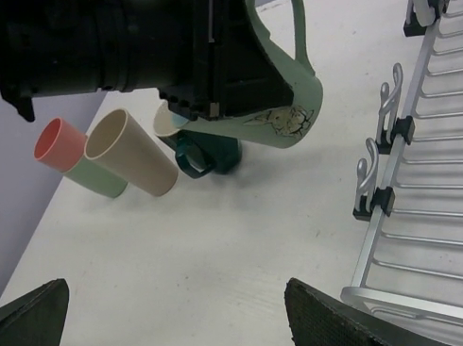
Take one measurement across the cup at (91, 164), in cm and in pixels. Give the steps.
Actual size ≈ 16.2 cm
Edges: (40, 134), (126, 184)
Size in the image = √((126 − 40)² + (184 − 134)²) = 99 px
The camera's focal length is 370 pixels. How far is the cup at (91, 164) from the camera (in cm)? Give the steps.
Distance from the camera = focal length × actual size / size in the image = 370 × 16.2 / 99 = 60.5 cm
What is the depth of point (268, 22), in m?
0.616
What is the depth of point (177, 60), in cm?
23.8
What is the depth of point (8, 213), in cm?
82.5
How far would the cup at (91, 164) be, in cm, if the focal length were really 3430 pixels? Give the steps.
Distance from the camera = focal length × actual size / size in the image = 3430 × 16.2 / 99 = 561.3 cm
